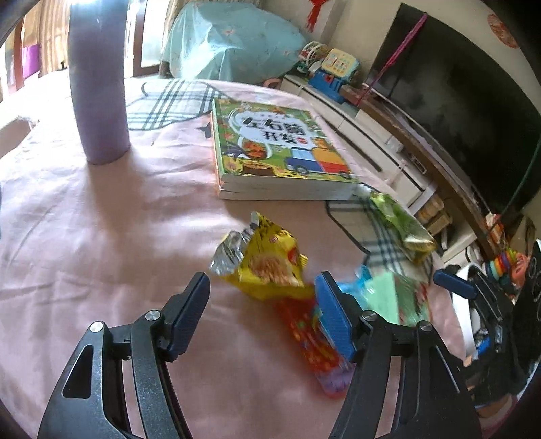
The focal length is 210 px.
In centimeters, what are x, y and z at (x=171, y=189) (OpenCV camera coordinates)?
(-8.3, -3.1, 18.2)

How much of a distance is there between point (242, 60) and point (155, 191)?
4.213 ft

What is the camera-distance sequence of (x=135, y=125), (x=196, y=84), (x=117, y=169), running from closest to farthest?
(x=117, y=169), (x=135, y=125), (x=196, y=84)

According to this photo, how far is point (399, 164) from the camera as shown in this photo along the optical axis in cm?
85.1

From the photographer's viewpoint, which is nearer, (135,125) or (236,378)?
(236,378)

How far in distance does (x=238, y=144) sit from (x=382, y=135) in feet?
3.437

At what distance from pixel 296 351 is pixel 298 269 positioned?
0.210 ft

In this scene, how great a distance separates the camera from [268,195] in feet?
0.658

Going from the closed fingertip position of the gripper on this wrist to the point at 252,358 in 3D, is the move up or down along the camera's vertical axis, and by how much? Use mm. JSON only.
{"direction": "down", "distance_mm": 59}

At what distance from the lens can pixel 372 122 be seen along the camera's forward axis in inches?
35.90

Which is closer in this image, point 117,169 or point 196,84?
point 117,169

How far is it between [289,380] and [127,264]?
5.74 inches

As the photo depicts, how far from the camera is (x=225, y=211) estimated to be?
0.185 m

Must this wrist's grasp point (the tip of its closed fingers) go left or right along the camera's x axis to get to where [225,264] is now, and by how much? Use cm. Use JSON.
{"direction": "left", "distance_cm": 2.2}

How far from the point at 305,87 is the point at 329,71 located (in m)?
0.204

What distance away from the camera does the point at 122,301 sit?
117 mm

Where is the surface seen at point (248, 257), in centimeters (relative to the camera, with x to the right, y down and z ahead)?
(-0.7, 2.1, 12.3)

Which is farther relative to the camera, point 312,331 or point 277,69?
point 277,69

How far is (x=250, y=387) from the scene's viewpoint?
108 mm

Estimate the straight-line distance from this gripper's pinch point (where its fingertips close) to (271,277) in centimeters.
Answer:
1.2

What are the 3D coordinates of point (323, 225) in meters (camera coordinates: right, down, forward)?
(0.063, 0.003, 0.205)

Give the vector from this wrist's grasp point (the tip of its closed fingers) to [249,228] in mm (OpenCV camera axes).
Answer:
(-7, -31, 7)

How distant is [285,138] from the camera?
233 millimetres

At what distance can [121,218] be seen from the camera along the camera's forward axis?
0.151 meters

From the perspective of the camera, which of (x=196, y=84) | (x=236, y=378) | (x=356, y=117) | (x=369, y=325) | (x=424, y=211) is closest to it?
(x=369, y=325)

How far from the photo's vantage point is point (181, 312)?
0.077 metres

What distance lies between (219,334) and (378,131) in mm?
1170
